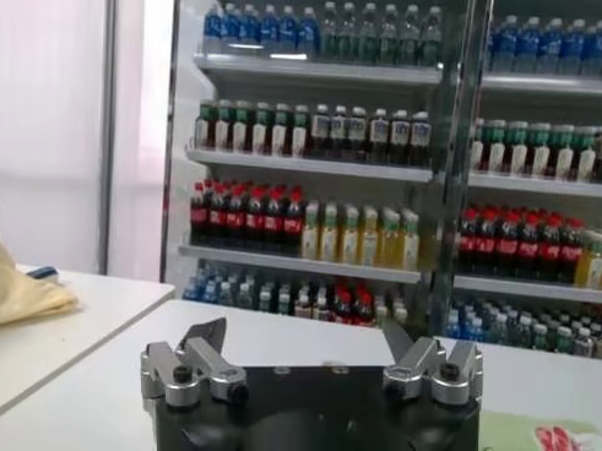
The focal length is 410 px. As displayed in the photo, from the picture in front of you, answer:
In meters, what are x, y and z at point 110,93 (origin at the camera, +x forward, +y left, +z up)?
(2.107, 1.016, 0.704)

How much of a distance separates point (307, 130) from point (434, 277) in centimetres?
68.5

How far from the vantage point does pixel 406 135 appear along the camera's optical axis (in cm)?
147.5

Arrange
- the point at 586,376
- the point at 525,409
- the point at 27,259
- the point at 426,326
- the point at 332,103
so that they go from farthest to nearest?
the point at 27,259
the point at 332,103
the point at 426,326
the point at 586,376
the point at 525,409

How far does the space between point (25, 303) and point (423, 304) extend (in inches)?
47.11

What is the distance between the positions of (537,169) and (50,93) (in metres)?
2.344

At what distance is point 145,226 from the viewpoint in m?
2.292

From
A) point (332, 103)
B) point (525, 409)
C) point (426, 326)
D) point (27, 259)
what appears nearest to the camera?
point (525, 409)

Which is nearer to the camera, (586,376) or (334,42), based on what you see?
(586,376)

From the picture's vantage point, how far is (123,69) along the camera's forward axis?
2.149 metres

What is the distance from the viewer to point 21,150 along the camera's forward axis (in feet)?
7.137

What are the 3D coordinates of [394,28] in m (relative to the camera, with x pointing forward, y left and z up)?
(1.476, -0.332, 0.705)

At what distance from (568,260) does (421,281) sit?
20.07 inches

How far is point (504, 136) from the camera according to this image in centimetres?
146.4

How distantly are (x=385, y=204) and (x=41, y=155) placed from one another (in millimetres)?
1887

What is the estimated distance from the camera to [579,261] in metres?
1.456

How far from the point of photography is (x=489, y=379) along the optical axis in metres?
0.539

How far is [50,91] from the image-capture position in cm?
212.0

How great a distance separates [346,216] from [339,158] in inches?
8.40

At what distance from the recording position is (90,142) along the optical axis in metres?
2.159

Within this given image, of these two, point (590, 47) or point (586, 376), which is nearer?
point (586, 376)

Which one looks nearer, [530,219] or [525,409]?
[525,409]

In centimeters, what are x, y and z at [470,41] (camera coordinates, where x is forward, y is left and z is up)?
(130.0, -52.9, 57.8)
